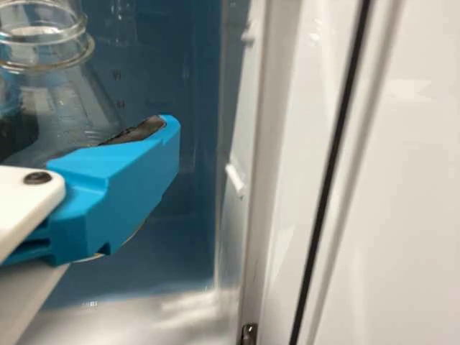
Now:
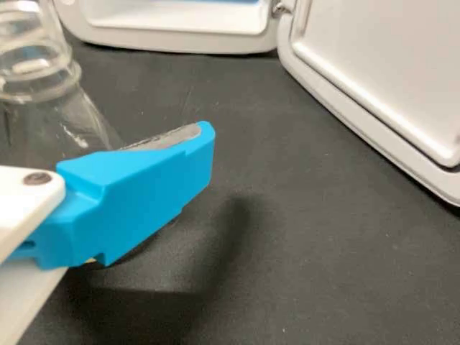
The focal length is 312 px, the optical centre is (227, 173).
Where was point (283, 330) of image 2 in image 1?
out of view
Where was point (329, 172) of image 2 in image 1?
out of view
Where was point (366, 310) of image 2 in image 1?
out of view
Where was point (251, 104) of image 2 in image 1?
out of view
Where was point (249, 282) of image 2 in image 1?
out of view
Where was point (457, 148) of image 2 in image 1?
out of view
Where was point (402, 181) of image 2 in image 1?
out of view
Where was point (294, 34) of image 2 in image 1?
out of view
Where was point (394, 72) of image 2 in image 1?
out of view
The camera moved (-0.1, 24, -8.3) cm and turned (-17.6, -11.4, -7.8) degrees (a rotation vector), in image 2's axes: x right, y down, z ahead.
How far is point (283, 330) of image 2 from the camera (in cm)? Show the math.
Match in image 1: out of view, so can't triangulate
Depth ≈ 16.4 cm
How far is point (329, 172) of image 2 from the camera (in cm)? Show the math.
Match in image 1: out of view, so can't triangulate
Depth ≈ 24.9 cm
